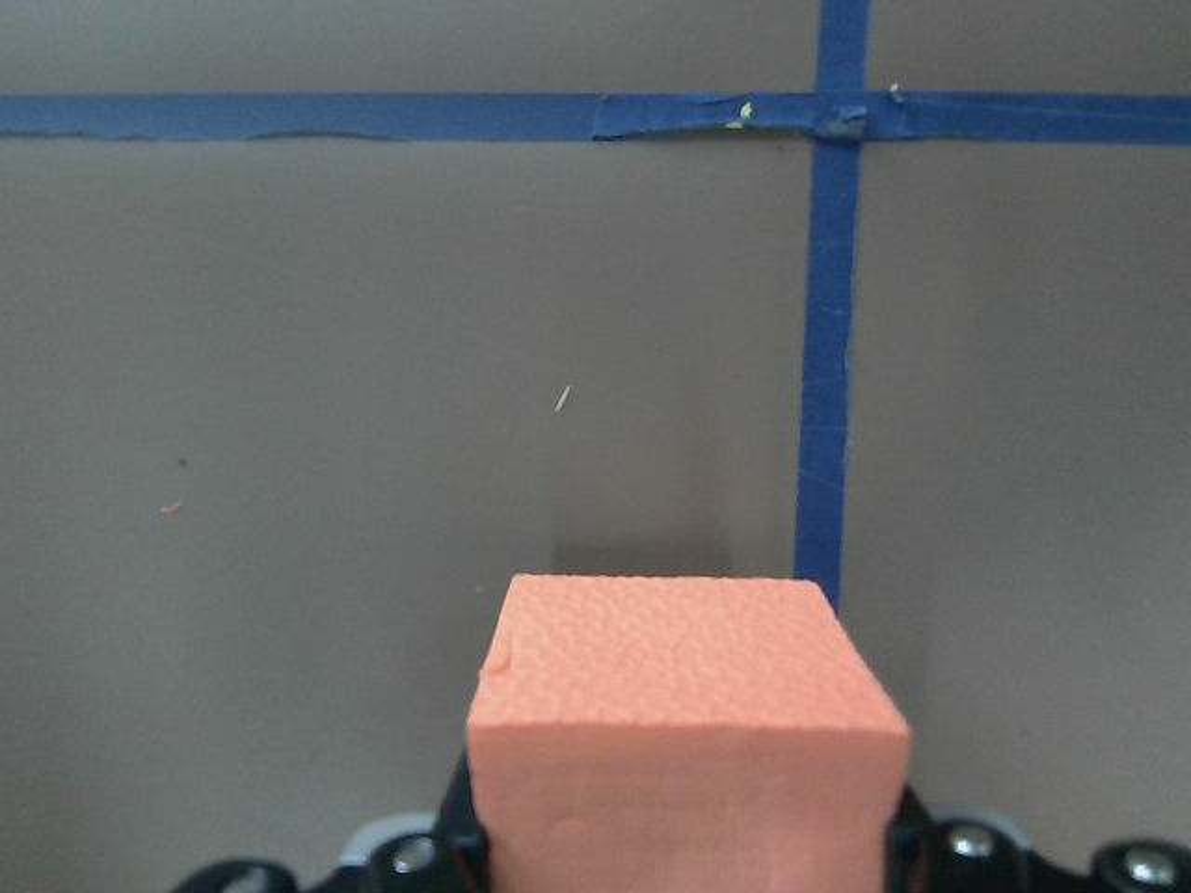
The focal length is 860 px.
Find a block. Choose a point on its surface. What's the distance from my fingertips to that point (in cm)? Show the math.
Where the fingertips would meet: pixel (665, 764), depth ~ 16.0 cm
Block: pixel (680, 733), depth ~ 12.0 cm
Ahead = object depth - fingertip depth = 12.0 - 16.0 = -4.0 cm
Right of the fingertips ~ -0.1 cm
Down from the fingertips ~ -1.9 cm
Distance = sqrt(ahead**2 + right**2 + down**2) = sqrt((-4.0)**2 + (-0.1)**2 + (-1.9)**2) = 4.4 cm
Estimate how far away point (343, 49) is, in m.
0.177
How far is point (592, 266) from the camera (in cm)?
17.9
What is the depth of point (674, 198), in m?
0.177
